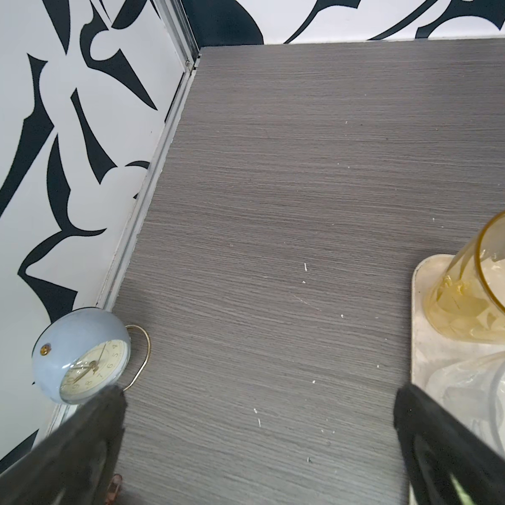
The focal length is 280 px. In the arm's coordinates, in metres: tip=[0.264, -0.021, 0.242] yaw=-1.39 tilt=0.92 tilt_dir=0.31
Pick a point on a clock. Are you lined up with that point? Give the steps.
Clock: pixel (80, 356)
Spot straight below the gripper: (291, 391)
Offset right in the picture ≈ -0.190 m
Offset up in the picture ≈ 0.029 m
Picture right, in the arm's axes = (cos(yaw), sin(yaw)) = (cos(-1.39), sin(-1.39)) = (0.180, -0.984)
Picture up, in the arm's axes = (-sin(yaw), cos(yaw)) = (0.984, 0.180)
Move = offset right · picture right + offset up · picture up = -0.190 · (0.180, -0.984) + 0.029 · (0.984, 0.180) = (-0.006, 0.192) m
Target = tip + move = (0.264, -0.021) + (-0.006, 0.192) = (0.258, 0.171) m
Distance to move = √((-0.006)² + 0.192²) = 0.192 m
Lined up (within 0.02 m)? 0.192 ≥ 0.02, so no
